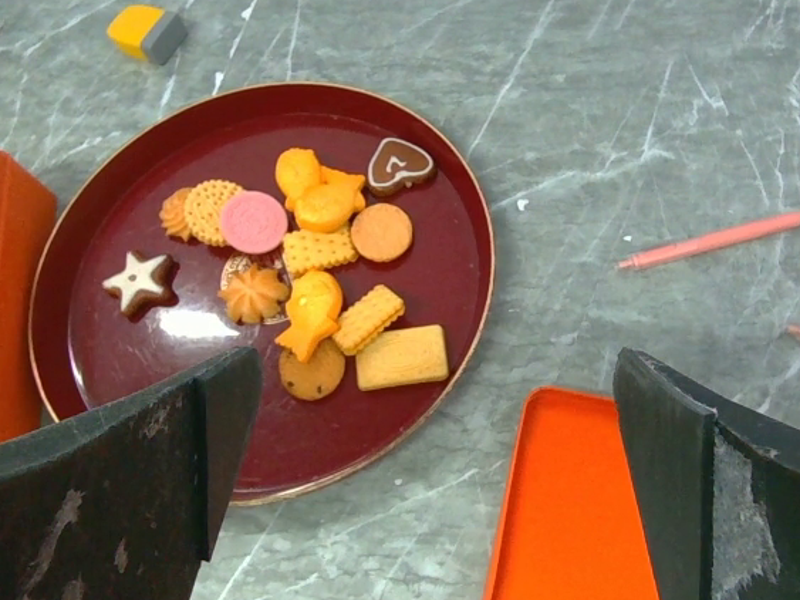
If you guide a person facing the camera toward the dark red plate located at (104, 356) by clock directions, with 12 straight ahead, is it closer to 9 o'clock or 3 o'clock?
3 o'clock

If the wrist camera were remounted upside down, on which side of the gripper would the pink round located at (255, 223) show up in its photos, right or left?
Right

